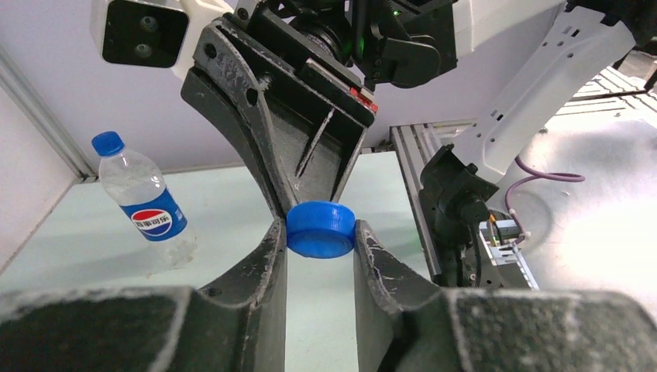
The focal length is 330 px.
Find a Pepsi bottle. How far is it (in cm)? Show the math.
Location: (133, 184)
Edge pixels: (125, 212), (163, 181)
Size in pixels = sqrt((163 - 125)^2 + (212 - 181)^2) = 49 px
True size ≈ 6.6 cm
Distance from the camera = focal length * true size / size in pixels = 330 * 6.6 / 49 = 44.4 cm
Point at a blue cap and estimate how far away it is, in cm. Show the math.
Location: (320, 220)
Edge pixels: (287, 229), (354, 229)
Size in pixels = 354 - 287 = 67 px
True size ≈ 2.6 cm
Distance from the camera = focal length * true size / size in pixels = 330 * 2.6 / 67 = 12.8 cm
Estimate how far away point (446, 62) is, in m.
0.270
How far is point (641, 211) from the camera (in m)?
0.517
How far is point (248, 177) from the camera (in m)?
0.681
